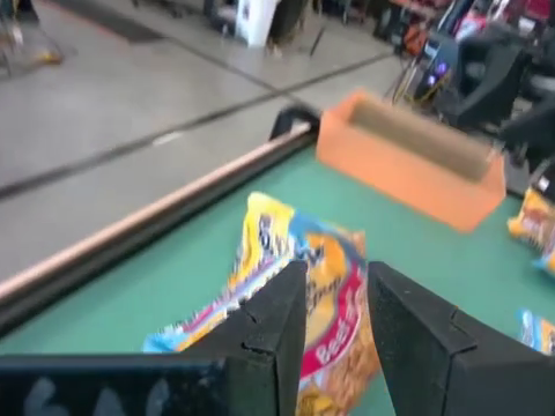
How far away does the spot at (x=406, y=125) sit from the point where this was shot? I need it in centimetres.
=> 59.1 centimetres
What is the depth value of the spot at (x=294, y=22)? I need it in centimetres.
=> 395.1 centimetres
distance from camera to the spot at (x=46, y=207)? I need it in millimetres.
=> 1502 millimetres
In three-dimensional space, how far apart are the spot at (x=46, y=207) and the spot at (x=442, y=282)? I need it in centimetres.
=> 154.5 centimetres
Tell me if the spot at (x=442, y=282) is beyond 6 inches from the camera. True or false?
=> true
